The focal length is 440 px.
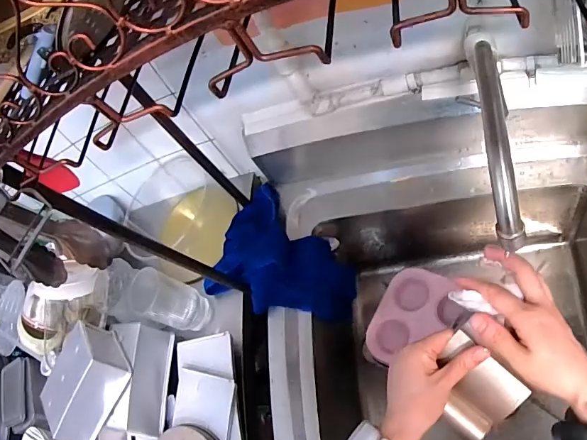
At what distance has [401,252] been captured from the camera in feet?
2.81

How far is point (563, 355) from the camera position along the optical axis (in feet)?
0.91

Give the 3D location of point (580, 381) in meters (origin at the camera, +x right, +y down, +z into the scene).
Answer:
(0.216, 0.124, 0.265)

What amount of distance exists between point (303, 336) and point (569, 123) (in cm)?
53.3

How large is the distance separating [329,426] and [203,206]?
0.45m

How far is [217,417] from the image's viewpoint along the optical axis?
23.27 inches

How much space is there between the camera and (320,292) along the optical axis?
0.66 metres

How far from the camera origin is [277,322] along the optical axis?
65.6cm

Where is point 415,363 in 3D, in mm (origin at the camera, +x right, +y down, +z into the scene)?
(102, 124, 350)

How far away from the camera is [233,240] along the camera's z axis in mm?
707

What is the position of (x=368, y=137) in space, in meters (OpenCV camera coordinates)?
(0.120, -0.141, 0.734)

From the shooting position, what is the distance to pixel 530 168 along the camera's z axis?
23.57 inches

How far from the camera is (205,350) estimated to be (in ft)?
2.17

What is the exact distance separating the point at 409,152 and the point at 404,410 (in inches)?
18.72

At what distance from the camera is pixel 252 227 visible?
702 millimetres
